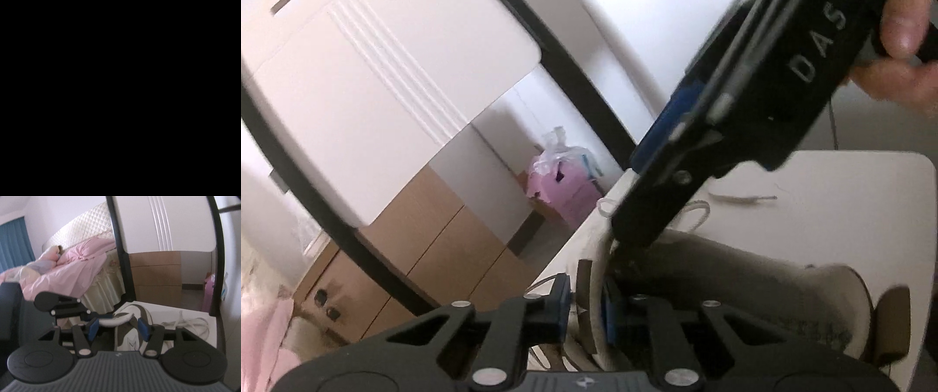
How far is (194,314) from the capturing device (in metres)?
0.275

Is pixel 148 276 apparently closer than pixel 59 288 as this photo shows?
No

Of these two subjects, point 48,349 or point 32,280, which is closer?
point 48,349

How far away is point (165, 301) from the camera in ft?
2.516

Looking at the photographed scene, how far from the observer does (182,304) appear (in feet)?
2.912

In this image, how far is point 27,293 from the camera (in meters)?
0.415

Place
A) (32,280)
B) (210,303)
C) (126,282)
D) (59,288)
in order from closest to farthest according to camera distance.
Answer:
(126,282)
(59,288)
(210,303)
(32,280)

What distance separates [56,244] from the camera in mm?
1494

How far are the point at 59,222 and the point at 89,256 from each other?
1.308 metres

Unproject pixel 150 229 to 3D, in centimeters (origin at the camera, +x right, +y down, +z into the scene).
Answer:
(9.4, -18.4, 27.8)

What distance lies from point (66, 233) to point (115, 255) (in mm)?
955

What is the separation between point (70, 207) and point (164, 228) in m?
1.574

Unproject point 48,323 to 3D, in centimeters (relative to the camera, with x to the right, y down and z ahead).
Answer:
(-10.6, 4.6, 14.2)

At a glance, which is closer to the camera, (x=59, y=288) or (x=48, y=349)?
(x=48, y=349)

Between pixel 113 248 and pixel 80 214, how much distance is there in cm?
82.6

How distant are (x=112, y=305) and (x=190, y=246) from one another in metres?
0.711

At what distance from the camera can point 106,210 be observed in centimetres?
87.1

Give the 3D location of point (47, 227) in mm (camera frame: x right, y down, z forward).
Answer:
(-1341, -1244, 1550)

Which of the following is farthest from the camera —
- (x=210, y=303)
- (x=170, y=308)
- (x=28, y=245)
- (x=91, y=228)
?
(x=28, y=245)

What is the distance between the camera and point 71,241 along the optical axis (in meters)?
1.287

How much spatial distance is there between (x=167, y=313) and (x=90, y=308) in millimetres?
473

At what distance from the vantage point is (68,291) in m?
0.540

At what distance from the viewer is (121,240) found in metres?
0.356
